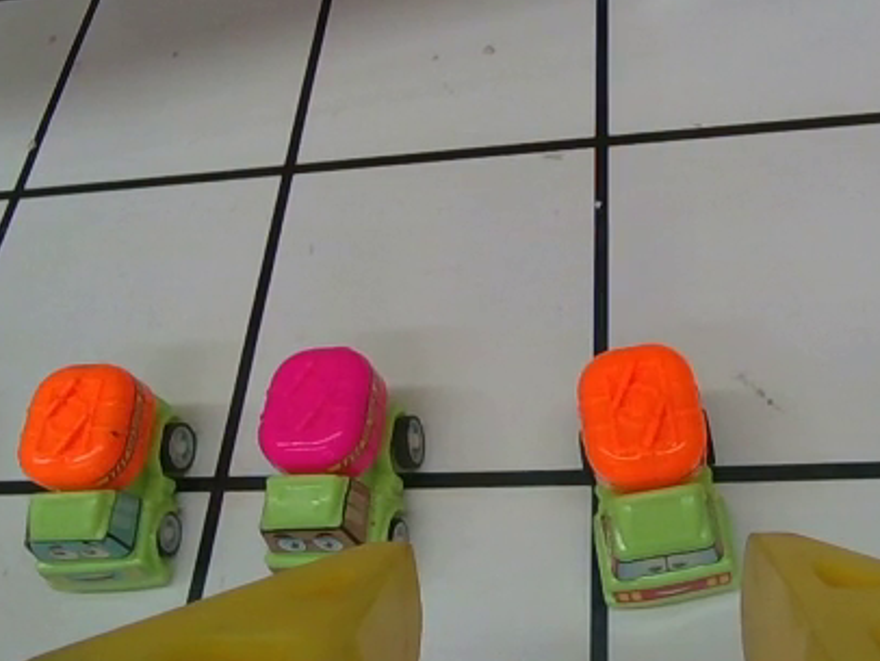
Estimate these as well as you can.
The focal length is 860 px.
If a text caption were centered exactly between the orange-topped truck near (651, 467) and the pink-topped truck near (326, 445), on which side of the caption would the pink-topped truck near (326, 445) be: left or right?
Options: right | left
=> left
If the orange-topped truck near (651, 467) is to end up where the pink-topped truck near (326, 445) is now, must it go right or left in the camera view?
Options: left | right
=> left
